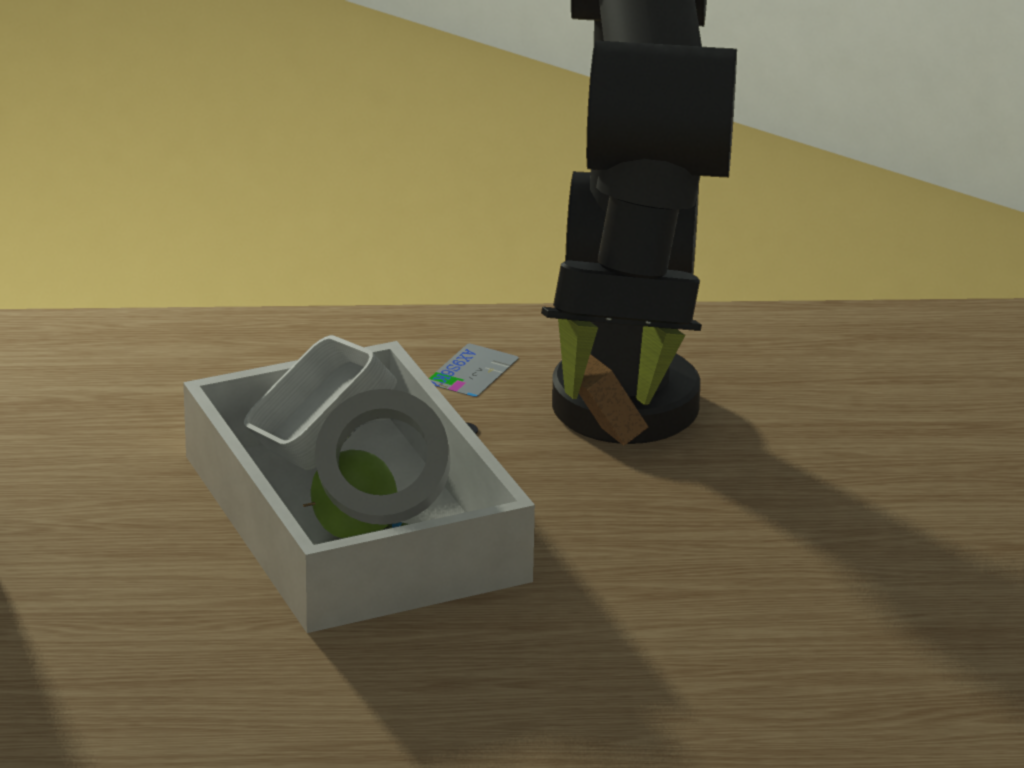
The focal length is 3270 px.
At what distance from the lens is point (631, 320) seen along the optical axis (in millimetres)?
2584

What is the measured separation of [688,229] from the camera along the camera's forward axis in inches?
111.17

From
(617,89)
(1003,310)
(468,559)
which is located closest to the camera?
(617,89)

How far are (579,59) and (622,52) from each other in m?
3.165

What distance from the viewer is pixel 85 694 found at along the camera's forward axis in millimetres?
2560

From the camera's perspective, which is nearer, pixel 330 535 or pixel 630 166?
pixel 630 166

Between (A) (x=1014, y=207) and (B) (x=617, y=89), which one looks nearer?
(B) (x=617, y=89)

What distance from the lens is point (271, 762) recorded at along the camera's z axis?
2487mm

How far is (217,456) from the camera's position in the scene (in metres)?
2.786

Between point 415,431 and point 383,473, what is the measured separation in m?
0.157

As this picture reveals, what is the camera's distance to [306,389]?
285.7 cm

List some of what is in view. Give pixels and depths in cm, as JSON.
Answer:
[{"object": "card", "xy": [472, 370], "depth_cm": 302.1}, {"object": "box", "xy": [610, 403], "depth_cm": 257.9}]

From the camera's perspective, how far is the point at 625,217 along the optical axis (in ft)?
8.344

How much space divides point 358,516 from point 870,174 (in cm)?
279.1

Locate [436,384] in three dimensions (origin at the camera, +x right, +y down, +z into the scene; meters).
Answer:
(-0.069, 0.000, 2.997)

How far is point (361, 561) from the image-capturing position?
2630mm

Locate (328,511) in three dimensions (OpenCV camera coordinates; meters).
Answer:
(-0.153, 0.106, 2.720)

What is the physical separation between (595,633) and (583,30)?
3.097 meters
